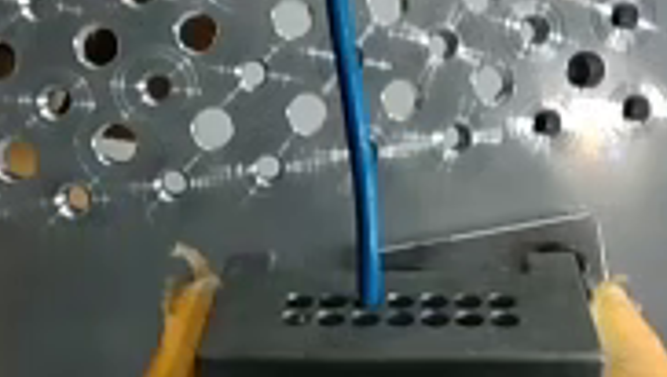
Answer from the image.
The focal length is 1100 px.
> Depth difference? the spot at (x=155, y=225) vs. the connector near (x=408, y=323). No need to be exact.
Approximately 116 mm.
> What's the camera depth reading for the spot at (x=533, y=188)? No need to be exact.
Approximately 235 mm.
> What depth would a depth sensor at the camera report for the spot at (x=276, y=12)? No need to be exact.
Approximately 227 mm.
